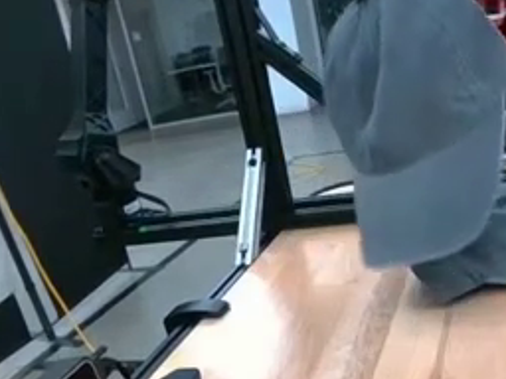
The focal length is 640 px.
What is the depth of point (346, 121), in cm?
50.0
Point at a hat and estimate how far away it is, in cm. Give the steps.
Location: (420, 56)
Edge pixels: (329, 114), (503, 114)
Apparent span = 503 − 329 = 174 px
True span ≈ 13.4 cm
Distance from the camera = focal length × true span / apparent span = 640 × 13.4 / 174 = 49.3 cm
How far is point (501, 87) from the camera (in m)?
0.449
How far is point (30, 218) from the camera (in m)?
2.906
